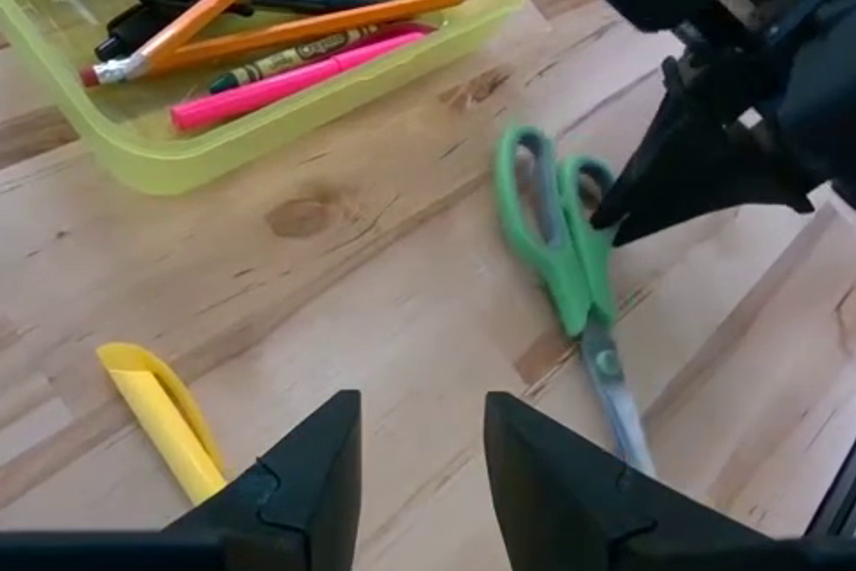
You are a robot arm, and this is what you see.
If only the left half of the picture were kept, would the scissors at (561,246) be cropped out?
Answer: yes
Should a person facing the camera turn right to look at the scissors?
Answer: no
If the photo were read like a map with north at the top, which of the scissors or the green crayon would be further south?
Answer: the scissors
